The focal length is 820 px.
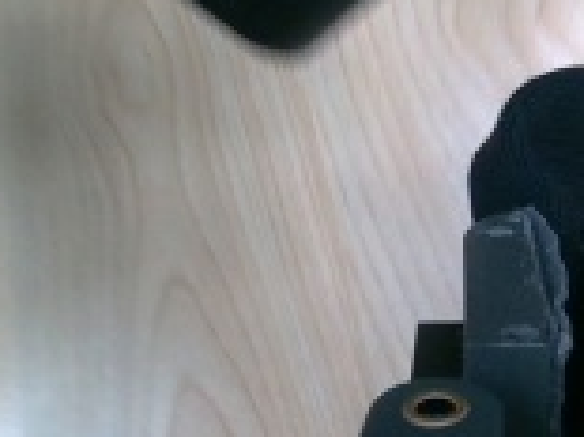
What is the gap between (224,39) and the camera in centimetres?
25.1

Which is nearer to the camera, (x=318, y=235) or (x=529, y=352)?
(x=529, y=352)

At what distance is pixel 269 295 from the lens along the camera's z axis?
217 mm

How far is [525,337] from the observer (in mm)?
74

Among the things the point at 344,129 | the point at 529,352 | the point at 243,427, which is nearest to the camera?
the point at 529,352

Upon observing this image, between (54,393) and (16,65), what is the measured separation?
0.324ft

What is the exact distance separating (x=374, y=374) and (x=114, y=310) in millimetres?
69

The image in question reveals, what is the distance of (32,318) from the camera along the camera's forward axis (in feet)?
0.75

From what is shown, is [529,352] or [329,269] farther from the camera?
[329,269]

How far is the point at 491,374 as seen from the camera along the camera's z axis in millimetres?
75

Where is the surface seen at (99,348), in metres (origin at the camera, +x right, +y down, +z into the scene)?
(-0.046, 0.033, 0.221)

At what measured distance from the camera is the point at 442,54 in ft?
0.77

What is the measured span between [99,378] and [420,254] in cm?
8.5

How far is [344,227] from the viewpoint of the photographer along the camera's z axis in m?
0.22

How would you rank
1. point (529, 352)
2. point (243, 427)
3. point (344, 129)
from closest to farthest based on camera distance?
point (529, 352)
point (243, 427)
point (344, 129)

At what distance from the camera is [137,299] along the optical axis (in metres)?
0.22

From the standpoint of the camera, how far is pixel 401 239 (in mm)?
216

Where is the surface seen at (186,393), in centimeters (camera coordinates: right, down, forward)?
(-2.4, 4.3, 21.2)

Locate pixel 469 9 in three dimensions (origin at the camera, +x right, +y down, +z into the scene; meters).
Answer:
(0.053, -0.062, 0.240)

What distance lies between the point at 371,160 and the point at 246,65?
4.8cm

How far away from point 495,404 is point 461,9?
19.1 centimetres

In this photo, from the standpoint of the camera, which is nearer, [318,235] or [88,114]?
[318,235]

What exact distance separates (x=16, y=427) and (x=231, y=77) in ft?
0.35
